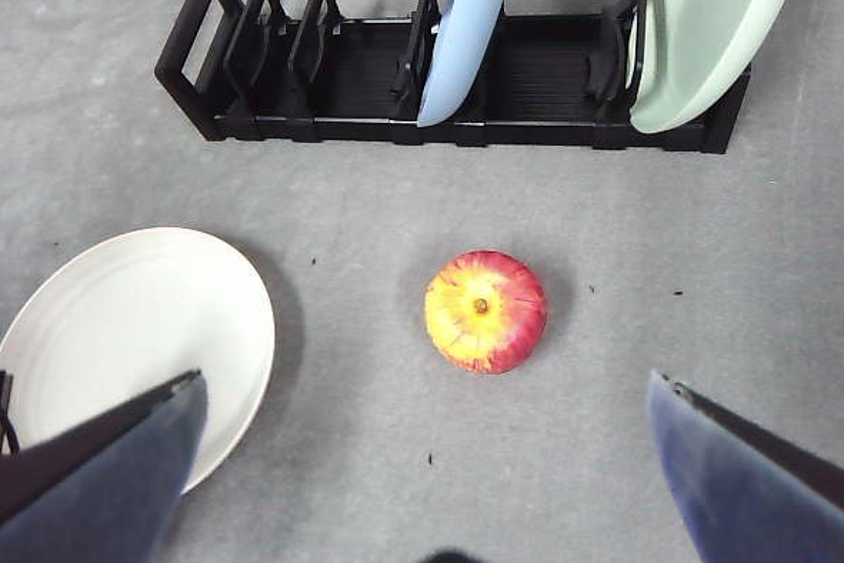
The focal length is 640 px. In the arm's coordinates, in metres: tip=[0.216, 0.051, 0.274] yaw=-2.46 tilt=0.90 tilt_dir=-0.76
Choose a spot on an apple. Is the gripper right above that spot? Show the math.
Apple: pixel (487, 313)
Going straight down, the gripper lands at: (513, 542)
Offset right in the picture ≈ -0.005 m
Offset up in the picture ≈ 0.111 m
Picture right, in the arm's axes = (cos(yaw), sin(yaw)) = (cos(-2.46), sin(-2.46)) = (-0.777, -0.630)
Picture up, in the arm's axes = (-sin(yaw), cos(yaw)) = (0.630, -0.777)
Move = offset right · picture right + offset up · picture up = -0.005 · (-0.777, -0.630) + 0.111 · (0.630, -0.777) = (0.074, -0.083) m
Goal = tip + move = (0.216, 0.051) + (0.074, -0.083) = (0.290, -0.032) m
Distance to move = √(0.074² + (-0.083)²) = 0.111 m
Lined up (within 0.02 m)? 0.111 ≥ 0.02, so no
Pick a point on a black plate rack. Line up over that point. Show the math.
Black plate rack: pixel (347, 82)
Going straight down, the gripper lands at: (513, 542)
Offset right in the picture ≈ -0.117 m
Offset up in the picture ≈ 0.346 m
Picture right, in the arm's axes = (cos(yaw), sin(yaw)) = (cos(-2.46), sin(-2.46)) = (-0.777, -0.630)
Picture up, in the arm's axes = (-sin(yaw), cos(yaw)) = (0.630, -0.777)
Move = offset right · picture right + offset up · picture up = -0.117 · (-0.777, -0.630) + 0.346 · (0.630, -0.777) = (0.309, -0.195) m
Goal = tip + move = (0.216, 0.051) + (0.309, -0.195) = (0.525, -0.144) m
Distance to move = √(0.309² + (-0.195)²) = 0.365 m
Lined up before moving (within 0.02 m)? 0.365 ≥ 0.02, so no
